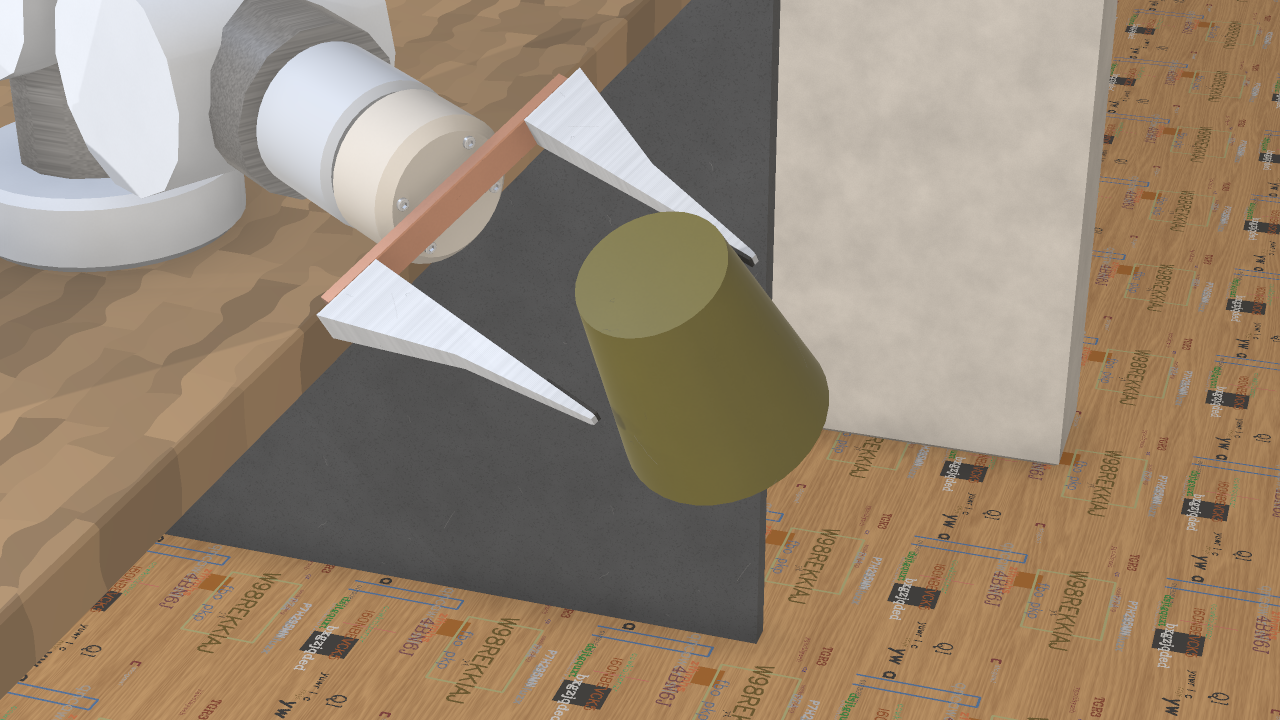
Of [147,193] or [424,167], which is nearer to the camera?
[424,167]

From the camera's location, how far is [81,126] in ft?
3.011

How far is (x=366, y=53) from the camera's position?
0.852 meters

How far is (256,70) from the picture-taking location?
2.763 feet

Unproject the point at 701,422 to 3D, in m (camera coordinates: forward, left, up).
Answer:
(0.709, -0.020, -0.020)

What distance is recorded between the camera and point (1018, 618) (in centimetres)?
183.9

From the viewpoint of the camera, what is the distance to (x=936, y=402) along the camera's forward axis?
2069 mm

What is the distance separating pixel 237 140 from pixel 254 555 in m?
1.122

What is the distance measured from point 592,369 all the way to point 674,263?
1042 millimetres

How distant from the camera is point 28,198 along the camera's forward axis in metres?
0.958

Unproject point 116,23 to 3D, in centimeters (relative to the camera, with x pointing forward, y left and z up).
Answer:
(86.6, 20.5, 13.2)

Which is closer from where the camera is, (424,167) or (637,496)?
(424,167)

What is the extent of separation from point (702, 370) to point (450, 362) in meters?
0.110

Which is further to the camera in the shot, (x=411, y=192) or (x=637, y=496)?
(x=637, y=496)

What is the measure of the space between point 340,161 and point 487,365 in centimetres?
11.3

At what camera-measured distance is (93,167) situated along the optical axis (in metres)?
0.973

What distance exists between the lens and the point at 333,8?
2.926 ft

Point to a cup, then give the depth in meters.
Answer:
(697, 362), 0.693 meters
